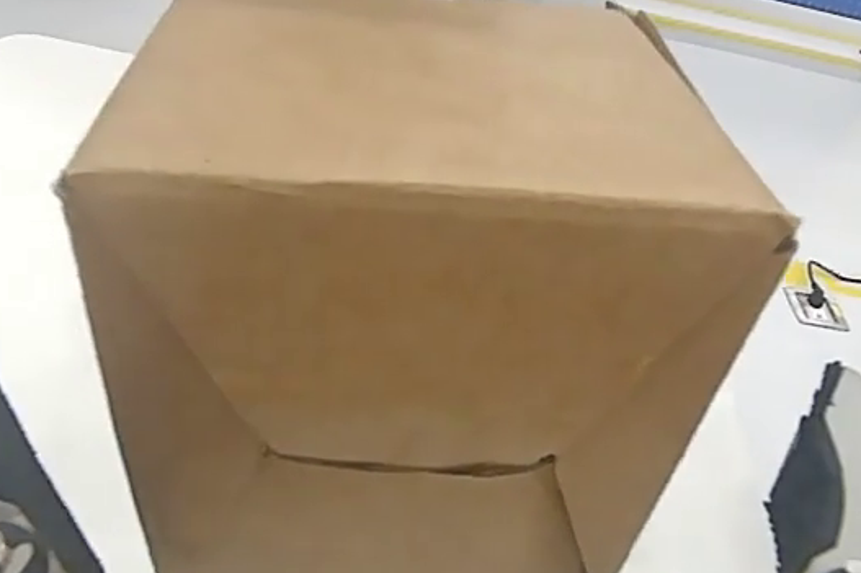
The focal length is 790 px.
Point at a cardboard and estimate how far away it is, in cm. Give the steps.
Location: (425, 281)
Opposite edges: (83, 285), (742, 342)
Span in pixels = √((742 − 83)² + (342 − 285)²) = 661 px
Actual span ≈ 8.6 cm
Distance from the camera = focal length × actual span ÷ span in pixels = 790 × 8.6 ÷ 661 = 10.3 cm
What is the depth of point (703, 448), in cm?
48.0
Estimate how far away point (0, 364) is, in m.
0.41
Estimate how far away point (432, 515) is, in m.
0.13
